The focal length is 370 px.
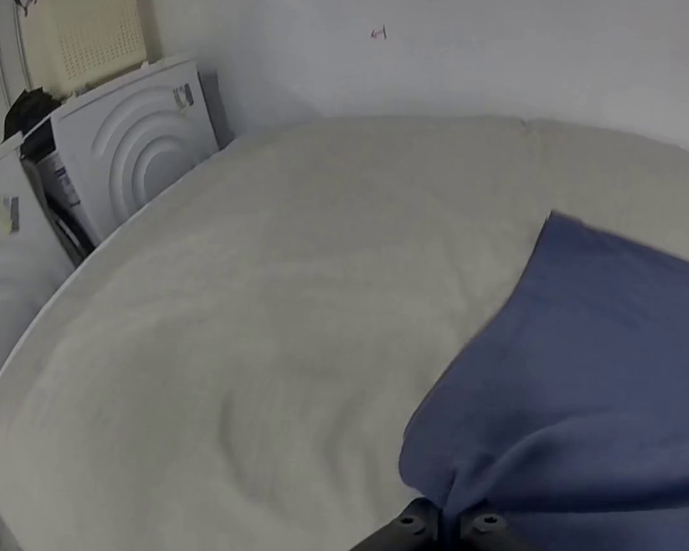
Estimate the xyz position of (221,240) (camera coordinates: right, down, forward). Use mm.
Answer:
(-190, -57, 553)

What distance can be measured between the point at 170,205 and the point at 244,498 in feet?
2.237

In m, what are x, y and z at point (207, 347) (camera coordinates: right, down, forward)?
(-0.148, 0.070, 0.374)

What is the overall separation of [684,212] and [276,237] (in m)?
0.628

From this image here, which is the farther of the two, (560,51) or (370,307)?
(560,51)

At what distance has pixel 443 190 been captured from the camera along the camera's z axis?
1.738ft

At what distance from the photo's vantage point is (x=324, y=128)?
98.0cm

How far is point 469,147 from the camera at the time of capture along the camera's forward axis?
0.683 m

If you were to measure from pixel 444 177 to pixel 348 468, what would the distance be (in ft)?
1.552

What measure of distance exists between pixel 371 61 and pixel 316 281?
2.911 feet

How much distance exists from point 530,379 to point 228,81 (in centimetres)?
140.6

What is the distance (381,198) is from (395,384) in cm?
33.0

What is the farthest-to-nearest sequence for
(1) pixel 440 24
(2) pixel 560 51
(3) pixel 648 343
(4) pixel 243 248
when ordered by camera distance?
(1) pixel 440 24
(2) pixel 560 51
(4) pixel 243 248
(3) pixel 648 343

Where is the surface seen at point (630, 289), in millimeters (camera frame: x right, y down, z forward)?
(272, 4, 278)

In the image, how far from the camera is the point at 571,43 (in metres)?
0.731

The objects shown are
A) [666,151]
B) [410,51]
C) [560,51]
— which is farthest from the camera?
[410,51]

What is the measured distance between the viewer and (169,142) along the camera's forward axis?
1.055 metres

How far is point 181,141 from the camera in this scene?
3.604 feet

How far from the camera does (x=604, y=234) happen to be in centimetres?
36.7

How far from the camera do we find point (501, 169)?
1.884ft

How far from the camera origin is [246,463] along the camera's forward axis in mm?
258

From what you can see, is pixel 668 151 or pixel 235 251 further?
pixel 668 151

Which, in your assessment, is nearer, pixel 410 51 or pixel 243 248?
pixel 243 248
